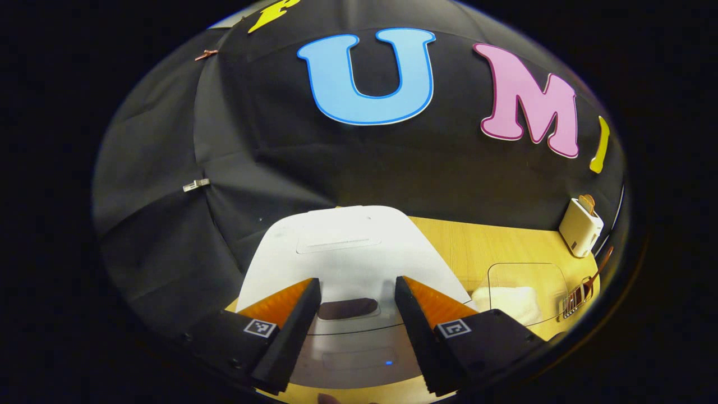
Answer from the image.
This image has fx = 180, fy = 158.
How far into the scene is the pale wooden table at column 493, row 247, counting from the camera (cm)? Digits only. 41.0
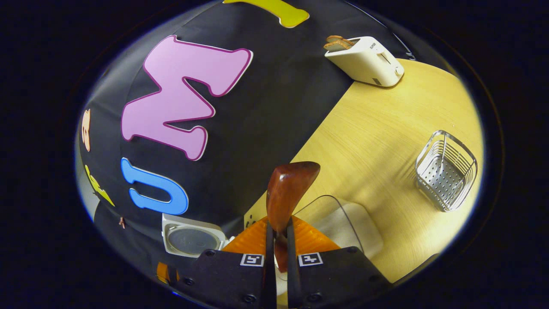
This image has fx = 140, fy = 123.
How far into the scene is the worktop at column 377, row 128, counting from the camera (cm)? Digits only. 27.1
